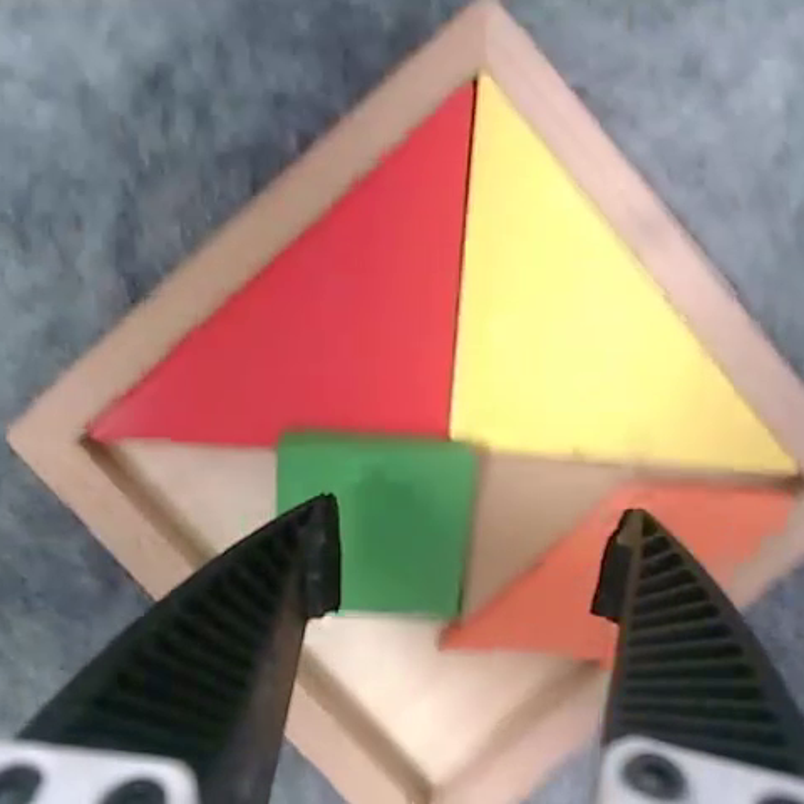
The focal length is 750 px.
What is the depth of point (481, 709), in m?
0.160
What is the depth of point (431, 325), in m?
0.146
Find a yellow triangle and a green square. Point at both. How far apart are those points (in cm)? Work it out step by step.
Yellow triangle: at (577, 359), depth: about 14.7 cm
Green square: at (406, 493), depth: about 14.5 cm
Difference in the image plane: about 4.2 cm
Depth difference = 14.7 - 14.5 = 0.2 cm
Total distance = sqrt(difference in the image plane^2 + depth difference^2) = sqrt(4.2^2 + 0.2^2) = 4.2 cm
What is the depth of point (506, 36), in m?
0.141
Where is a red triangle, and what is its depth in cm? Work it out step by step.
Pixel: (339, 339)
Edge pixels: (279, 256), (443, 436)
Size in pixels = sqrt((443 - 279)^2 + (436 - 256)^2) = 244 px
Physical size: about 4.7 cm
Distance from the camera = focal length * physical size / size in pixels = 750 * 4.7 / 244 = 14.4 cm
